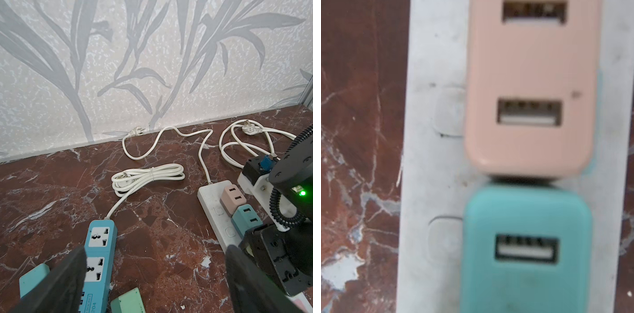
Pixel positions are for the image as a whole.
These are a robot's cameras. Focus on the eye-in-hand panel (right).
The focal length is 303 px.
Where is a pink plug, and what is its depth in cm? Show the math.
Position in the image: (534, 64)
Edge pixels: (466, 61), (598, 68)
Apparent size = √((598 - 466)² + (68 - 61)²) = 132 px
Actual size ≈ 2.5 cm
Depth = focal length · actual size / apparent size = 303 · 2.5 / 132 = 5.7 cm
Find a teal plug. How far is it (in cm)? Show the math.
Position in the image: (525, 291)
Edge pixels: (459, 289), (588, 296)
Apparent size = √((588 - 459)² + (296 - 289)²) = 129 px
Actual size ≈ 2.5 cm
Depth = focal length · actual size / apparent size = 303 · 2.5 / 129 = 5.9 cm
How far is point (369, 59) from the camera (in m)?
0.14
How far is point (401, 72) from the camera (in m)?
0.14
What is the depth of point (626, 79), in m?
0.10
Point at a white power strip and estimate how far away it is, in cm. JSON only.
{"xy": [430, 55], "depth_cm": 10.4}
